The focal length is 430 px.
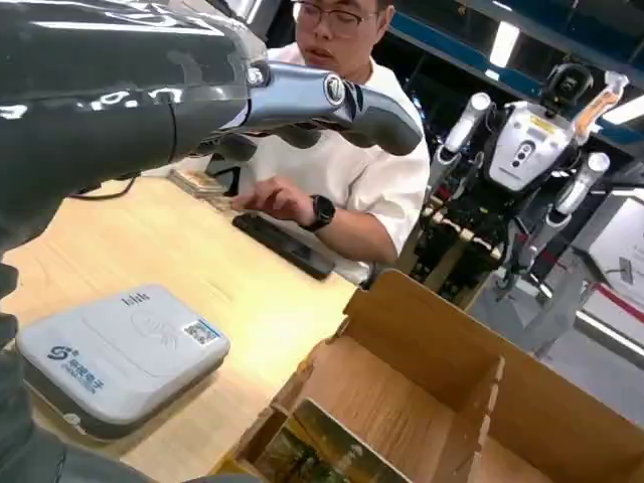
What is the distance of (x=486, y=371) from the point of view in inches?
11.43

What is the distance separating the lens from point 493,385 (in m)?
0.260

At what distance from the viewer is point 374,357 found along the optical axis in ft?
1.028

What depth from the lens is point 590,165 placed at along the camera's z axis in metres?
1.901

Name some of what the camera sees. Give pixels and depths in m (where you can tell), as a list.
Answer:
- card (320,454): 0.175 m
- sensor (119,352)

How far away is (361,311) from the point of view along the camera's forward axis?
0.313m

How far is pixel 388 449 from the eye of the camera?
0.253 meters

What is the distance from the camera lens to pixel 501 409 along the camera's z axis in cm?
28.9

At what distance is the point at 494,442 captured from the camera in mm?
292
